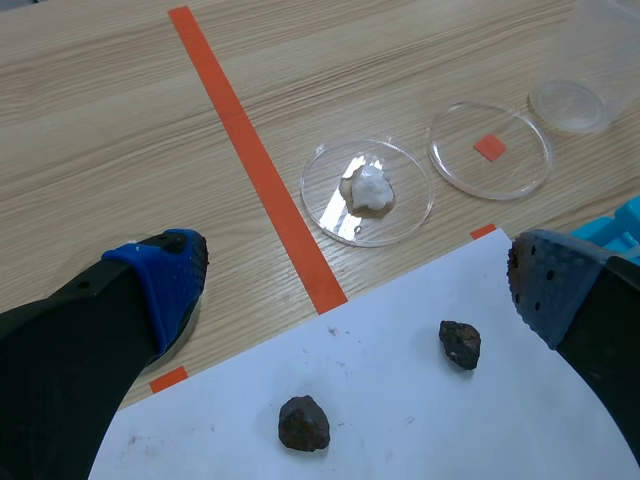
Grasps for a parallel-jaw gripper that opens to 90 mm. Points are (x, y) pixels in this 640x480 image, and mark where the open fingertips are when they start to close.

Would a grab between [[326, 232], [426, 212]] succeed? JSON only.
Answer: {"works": false, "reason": "misses"}

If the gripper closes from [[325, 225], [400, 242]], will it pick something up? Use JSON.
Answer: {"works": false, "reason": "misses"}

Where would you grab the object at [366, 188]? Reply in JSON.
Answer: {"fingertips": [[337, 183], [407, 198]]}

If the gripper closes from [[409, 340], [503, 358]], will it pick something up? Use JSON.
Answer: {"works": true}

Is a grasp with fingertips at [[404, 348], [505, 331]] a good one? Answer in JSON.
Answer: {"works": true}

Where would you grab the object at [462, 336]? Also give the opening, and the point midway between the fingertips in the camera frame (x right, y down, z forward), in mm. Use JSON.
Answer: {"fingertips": [[420, 345], [491, 348]], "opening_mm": 41, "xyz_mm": [77, 58, 226]}

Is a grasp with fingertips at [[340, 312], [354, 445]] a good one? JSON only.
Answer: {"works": false, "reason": "misses"}

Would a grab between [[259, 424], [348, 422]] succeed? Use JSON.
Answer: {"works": true}

